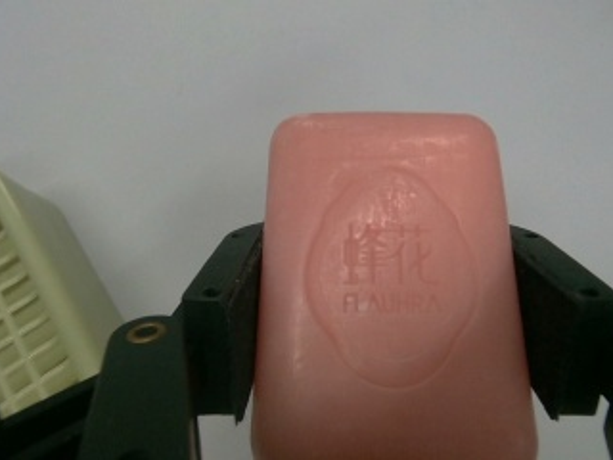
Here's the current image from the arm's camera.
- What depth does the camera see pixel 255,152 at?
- around 18.7 cm
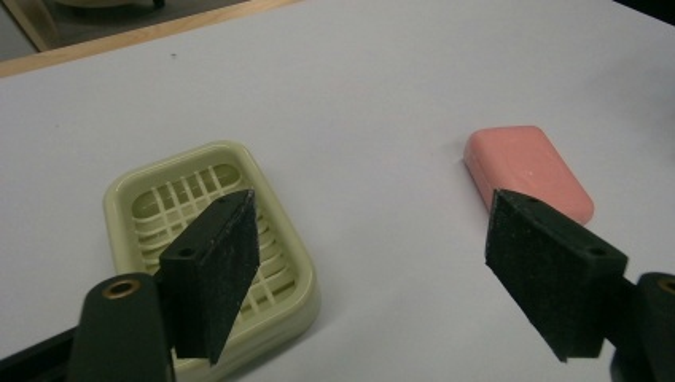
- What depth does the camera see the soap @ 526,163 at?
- around 21.4 cm
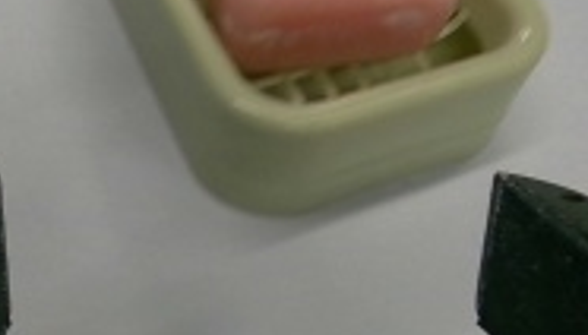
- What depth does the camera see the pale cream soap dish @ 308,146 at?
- around 14.7 cm
